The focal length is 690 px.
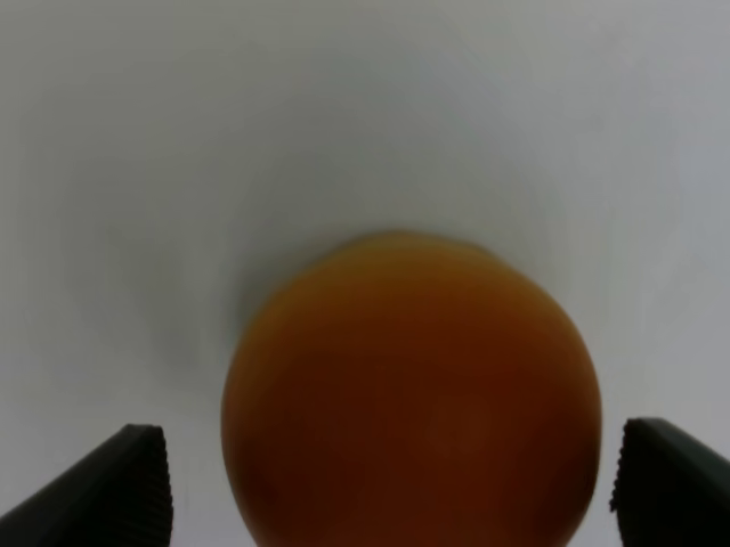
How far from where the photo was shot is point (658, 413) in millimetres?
148

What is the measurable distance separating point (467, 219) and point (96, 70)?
0.228 ft

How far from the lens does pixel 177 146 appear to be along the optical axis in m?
0.123

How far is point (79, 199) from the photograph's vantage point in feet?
0.410

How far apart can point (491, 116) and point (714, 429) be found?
0.278ft

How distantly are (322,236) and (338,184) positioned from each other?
0.035 feet

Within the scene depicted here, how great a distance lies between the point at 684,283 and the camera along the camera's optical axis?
137 mm

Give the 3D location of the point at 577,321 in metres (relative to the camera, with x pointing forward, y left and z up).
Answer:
(0.139, -0.043, -0.011)

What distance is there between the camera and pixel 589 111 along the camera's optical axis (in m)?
0.123

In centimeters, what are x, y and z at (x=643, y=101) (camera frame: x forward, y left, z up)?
(12.3, -4.9, 3.0)

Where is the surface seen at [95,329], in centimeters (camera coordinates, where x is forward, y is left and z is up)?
(13.4, 5.1, -1.2)

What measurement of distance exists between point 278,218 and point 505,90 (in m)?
0.046

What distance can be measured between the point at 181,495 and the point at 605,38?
12.2 cm

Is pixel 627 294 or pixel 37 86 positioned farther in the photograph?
pixel 627 294

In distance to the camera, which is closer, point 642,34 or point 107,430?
point 642,34

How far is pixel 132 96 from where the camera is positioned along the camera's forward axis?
0.119 meters

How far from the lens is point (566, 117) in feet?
0.405

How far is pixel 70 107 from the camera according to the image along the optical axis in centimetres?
11.9

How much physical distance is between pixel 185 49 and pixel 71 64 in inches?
0.75

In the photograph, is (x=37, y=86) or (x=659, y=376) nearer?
(x=37, y=86)

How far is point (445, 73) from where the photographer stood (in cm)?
12.0
